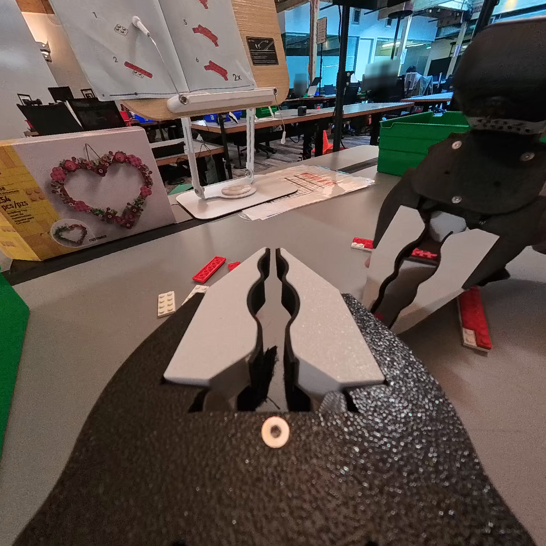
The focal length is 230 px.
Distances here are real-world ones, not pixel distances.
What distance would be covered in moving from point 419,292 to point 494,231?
2.38 inches

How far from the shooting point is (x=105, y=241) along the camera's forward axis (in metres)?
0.35

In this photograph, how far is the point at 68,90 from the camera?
375.7 cm

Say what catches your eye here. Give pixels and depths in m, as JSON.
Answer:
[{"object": "white stand", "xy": [222, 100], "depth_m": 0.358}]

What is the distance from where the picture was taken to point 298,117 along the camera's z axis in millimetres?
1767

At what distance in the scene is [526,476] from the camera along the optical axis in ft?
0.40

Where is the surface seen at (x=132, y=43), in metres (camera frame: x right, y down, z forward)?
(-0.174, -0.284, 0.283)

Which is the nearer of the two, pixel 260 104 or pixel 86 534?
pixel 86 534

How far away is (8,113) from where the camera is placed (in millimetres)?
4694

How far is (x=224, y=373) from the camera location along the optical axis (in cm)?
6.5

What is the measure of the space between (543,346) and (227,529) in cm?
26.1

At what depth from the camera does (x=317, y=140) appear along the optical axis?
232.4cm

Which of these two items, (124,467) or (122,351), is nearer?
(124,467)

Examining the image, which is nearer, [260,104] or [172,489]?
[172,489]

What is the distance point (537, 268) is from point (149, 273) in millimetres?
444

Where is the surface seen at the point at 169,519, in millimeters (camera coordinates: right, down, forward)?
(-18, 42, 39)

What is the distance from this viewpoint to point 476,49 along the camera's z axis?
0.10 metres

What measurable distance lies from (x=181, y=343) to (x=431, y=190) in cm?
19.9
